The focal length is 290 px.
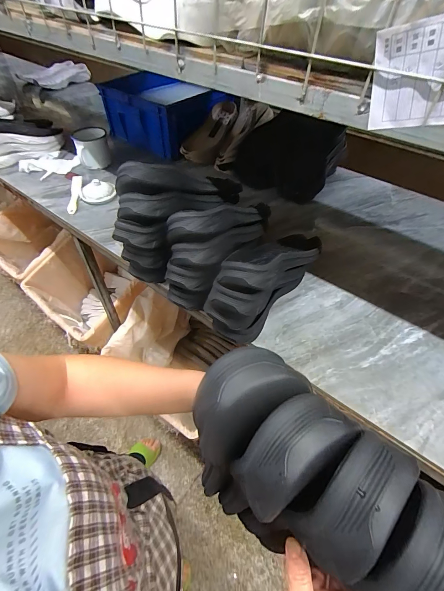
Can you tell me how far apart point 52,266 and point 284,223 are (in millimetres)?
1082

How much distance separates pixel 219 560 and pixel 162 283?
1.055m

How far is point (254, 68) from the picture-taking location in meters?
0.364

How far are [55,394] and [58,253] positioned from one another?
1.196 m

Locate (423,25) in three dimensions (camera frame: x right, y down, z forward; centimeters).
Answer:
(17.5, -23.5, 25.0)

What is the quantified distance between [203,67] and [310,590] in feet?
1.965

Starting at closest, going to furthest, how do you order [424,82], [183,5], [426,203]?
[424,82] < [183,5] < [426,203]

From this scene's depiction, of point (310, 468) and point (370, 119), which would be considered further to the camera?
point (370, 119)

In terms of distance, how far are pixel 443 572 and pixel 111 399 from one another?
338 mm

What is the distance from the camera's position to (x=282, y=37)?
317 mm

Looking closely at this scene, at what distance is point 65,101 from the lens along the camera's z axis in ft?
4.618

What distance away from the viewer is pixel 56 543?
0.667ft

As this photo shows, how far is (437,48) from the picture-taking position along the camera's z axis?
10.02 inches

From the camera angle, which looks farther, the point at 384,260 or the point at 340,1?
the point at 384,260

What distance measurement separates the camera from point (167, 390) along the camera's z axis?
14.69 inches

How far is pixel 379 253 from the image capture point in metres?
0.731

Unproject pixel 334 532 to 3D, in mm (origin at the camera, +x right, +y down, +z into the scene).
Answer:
(66, 139, 169)

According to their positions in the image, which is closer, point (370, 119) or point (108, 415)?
point (370, 119)

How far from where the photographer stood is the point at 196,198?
604 mm

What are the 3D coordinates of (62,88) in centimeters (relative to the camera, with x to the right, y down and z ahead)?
(-80.0, -103.4, 142.2)

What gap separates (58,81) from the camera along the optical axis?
145.0 cm

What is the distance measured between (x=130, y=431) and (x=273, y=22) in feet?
4.779

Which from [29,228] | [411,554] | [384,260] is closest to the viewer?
[411,554]
